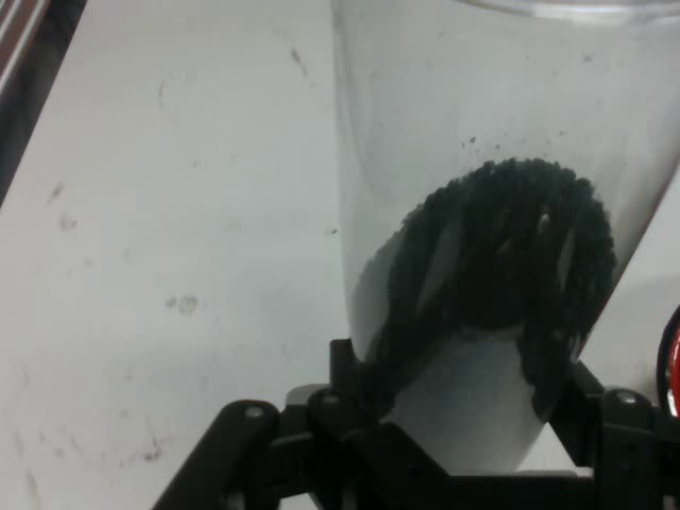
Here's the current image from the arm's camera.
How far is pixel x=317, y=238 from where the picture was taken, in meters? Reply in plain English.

Pixel x=317, y=238 lies at roughly 0.427 m from the camera.

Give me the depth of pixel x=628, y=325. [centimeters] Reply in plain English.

Along the camera's viewing axis, pixel x=628, y=325 is 35.6 cm out.

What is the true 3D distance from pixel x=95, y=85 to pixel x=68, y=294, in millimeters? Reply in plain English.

The distance from pixel x=95, y=85 to pixel x=68, y=294 is 231 mm.

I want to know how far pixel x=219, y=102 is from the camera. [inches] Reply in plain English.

From where the picture was taken, pixel x=219, y=102 is about 21.0 in away.

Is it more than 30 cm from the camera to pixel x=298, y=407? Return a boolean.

false

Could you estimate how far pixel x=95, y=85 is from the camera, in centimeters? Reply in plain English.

Relative to the camera, pixel x=95, y=85 sits at a depth of 57.1 cm.

